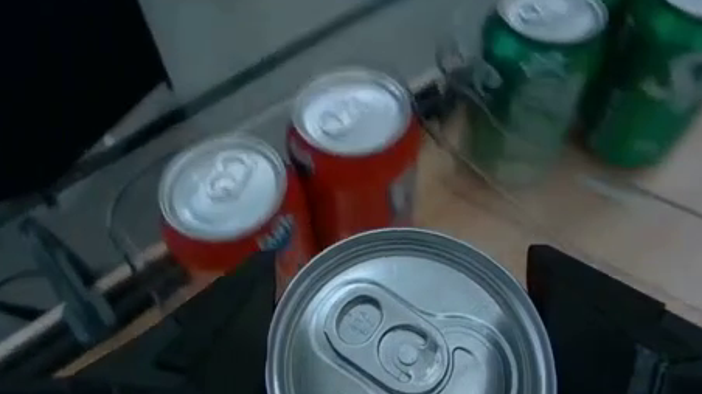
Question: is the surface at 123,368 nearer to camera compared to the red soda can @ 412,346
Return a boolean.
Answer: true

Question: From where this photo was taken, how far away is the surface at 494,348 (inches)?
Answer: ~3.3 inches

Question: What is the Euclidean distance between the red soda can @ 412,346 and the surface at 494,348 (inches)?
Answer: ~0.5 inches

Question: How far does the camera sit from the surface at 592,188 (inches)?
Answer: ~13.9 inches

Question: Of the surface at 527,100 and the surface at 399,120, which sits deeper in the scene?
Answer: the surface at 527,100

